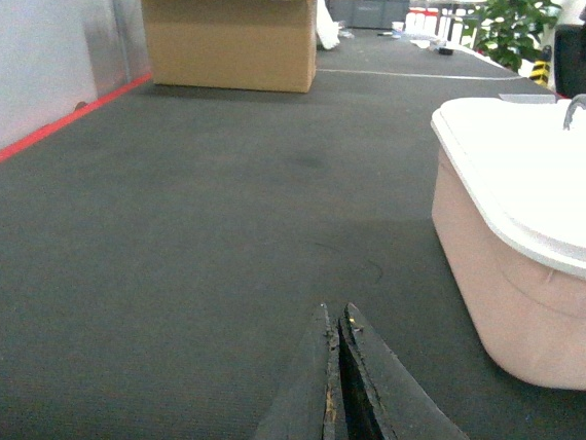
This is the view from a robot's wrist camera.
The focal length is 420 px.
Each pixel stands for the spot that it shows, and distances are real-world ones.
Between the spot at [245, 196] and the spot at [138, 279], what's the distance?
8.7 in
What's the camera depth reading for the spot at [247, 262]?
18.7 in
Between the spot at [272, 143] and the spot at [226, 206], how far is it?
10.6 in
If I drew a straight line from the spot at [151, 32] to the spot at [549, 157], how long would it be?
43.2 in
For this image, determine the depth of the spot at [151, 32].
44.9 in
